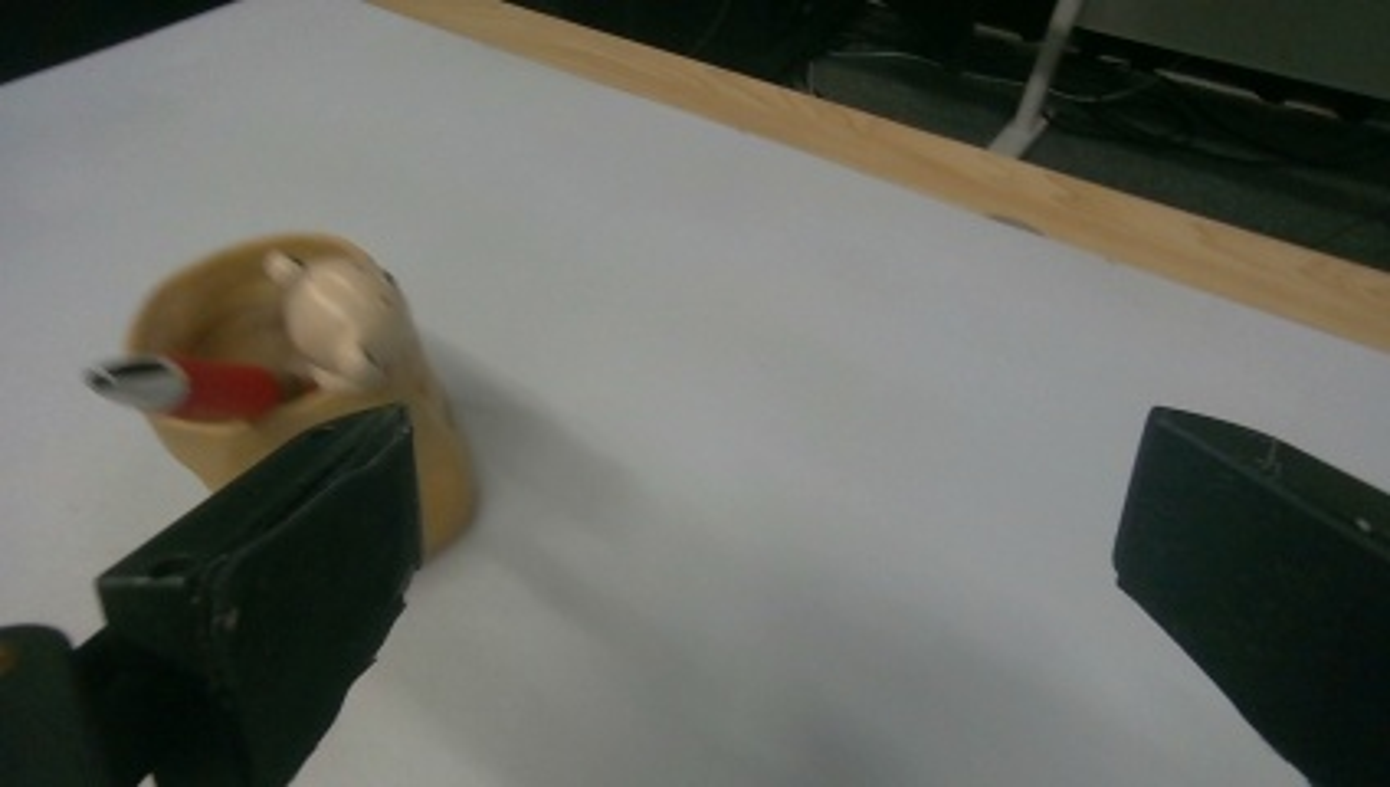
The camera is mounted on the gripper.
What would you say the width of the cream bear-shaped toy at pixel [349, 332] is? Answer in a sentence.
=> In reality, the cream bear-shaped toy at pixel [349, 332] is 2.6 centimetres wide.
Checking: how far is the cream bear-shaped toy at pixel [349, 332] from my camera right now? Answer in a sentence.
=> The cream bear-shaped toy at pixel [349, 332] lies at roughly 15.8 centimetres from the camera.
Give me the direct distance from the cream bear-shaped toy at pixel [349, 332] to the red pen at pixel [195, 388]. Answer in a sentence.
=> The cream bear-shaped toy at pixel [349, 332] and the red pen at pixel [195, 388] sit about 3.1 centimetres from each other.
